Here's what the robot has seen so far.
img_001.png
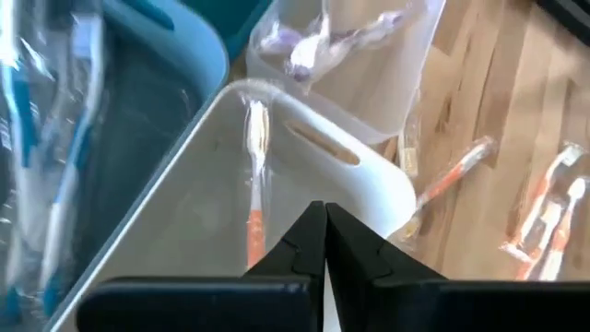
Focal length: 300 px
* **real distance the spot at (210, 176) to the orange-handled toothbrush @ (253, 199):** 5.6 cm
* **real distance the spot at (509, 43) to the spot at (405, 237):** 32.3 cm
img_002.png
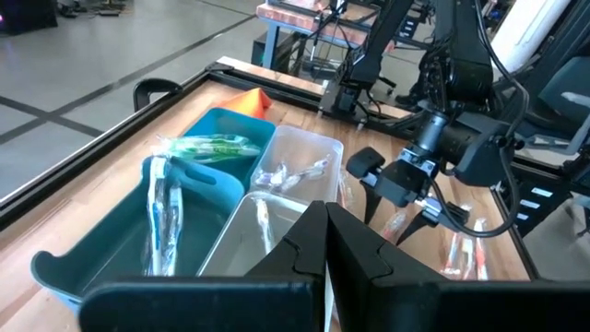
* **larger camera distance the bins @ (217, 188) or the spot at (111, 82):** The spot at (111, 82)
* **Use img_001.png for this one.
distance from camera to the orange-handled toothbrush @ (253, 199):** 18.9 cm
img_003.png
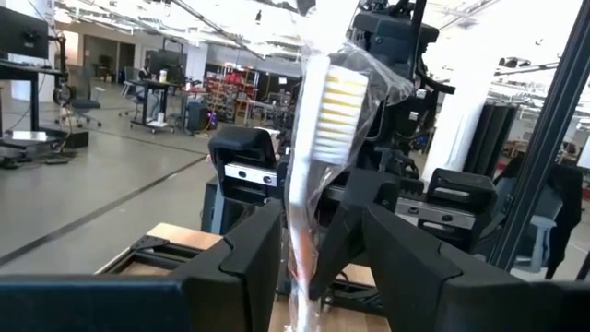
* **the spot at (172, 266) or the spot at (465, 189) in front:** The spot at (465, 189)
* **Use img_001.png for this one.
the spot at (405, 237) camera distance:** 27.3 cm
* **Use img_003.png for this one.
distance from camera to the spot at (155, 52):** 523.4 cm
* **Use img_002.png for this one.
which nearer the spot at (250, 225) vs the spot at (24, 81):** The spot at (250, 225)
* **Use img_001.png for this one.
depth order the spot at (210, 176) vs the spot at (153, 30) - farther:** The spot at (210, 176)
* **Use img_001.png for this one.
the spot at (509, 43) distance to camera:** 39.8 cm
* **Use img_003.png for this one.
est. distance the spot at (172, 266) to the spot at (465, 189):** 60.8 cm
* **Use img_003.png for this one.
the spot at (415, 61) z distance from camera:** 22.7 cm
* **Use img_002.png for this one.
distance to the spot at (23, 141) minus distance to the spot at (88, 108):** -36.6 cm
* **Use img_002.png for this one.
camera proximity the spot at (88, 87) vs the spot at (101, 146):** The spot at (101, 146)
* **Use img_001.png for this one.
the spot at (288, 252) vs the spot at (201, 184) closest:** The spot at (288, 252)
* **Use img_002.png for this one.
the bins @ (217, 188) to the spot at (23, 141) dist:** 185.7 cm
